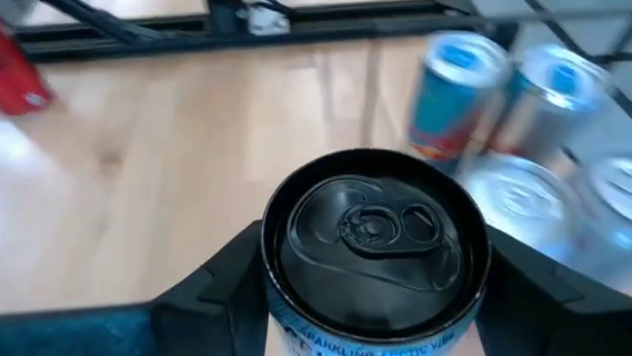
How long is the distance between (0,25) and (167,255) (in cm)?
32.1

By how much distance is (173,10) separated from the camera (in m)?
0.608

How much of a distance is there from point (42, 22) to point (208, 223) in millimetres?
475

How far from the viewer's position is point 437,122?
24.4 cm

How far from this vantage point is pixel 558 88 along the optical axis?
0.210 meters

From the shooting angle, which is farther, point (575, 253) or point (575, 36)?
point (575, 36)

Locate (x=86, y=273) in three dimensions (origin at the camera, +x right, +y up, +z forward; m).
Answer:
(-0.213, -0.088, 0.337)

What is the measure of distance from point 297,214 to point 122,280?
1.007ft

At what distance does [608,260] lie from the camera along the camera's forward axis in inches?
7.25

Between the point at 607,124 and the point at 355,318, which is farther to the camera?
the point at 607,124

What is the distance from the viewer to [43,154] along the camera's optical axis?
0.428 meters

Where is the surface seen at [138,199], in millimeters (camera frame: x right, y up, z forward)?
(-187, -23, 385)

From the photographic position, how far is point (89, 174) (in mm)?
408

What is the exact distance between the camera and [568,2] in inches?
81.84

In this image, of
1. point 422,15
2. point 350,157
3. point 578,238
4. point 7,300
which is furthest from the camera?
point 422,15

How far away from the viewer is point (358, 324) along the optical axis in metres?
0.075

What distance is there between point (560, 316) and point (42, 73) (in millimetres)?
654

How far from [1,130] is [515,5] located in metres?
2.451

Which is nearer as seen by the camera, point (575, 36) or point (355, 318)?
point (355, 318)

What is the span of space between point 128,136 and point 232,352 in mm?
432

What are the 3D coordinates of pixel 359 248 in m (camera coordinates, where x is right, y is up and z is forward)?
(0.010, -0.017, 0.084)

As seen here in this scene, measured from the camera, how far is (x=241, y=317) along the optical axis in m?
0.079

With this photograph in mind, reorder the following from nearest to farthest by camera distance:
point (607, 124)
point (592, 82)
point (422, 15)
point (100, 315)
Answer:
point (100, 315), point (592, 82), point (422, 15), point (607, 124)
